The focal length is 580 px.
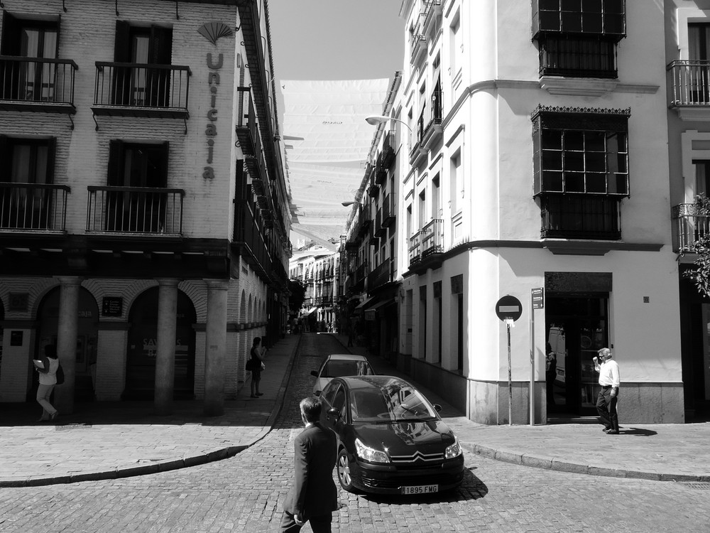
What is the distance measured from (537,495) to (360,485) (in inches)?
96.5

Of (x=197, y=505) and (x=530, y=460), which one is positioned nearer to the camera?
(x=197, y=505)

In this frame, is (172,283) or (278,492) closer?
(278,492)

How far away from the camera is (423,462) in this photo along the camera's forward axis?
7680 millimetres

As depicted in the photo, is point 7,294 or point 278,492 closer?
point 278,492

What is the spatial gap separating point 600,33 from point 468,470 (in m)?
10.7

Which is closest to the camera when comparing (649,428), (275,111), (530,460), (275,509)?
(275,509)

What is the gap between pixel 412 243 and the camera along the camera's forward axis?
2222 cm

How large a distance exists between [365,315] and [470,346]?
24174mm

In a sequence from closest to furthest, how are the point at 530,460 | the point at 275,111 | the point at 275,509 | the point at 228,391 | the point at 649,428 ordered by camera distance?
the point at 275,509 → the point at 530,460 → the point at 649,428 → the point at 228,391 → the point at 275,111

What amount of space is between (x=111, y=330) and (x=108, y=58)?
671 cm

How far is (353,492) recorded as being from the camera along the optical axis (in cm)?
801

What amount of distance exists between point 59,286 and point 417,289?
12.0 meters

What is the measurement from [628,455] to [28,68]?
587 inches

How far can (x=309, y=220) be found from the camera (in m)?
75.1

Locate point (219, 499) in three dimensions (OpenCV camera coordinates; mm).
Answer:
(-1780, 3044, 7633)

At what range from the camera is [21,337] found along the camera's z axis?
15.0 metres

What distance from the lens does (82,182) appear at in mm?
13406

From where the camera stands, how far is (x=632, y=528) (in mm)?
6645

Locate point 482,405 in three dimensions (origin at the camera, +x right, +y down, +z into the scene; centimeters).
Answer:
(290, 316, 1328)

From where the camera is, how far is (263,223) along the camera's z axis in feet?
81.8

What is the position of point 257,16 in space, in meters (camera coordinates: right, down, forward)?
(-2.71, -6.92, 16.17)

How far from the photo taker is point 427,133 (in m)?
18.3
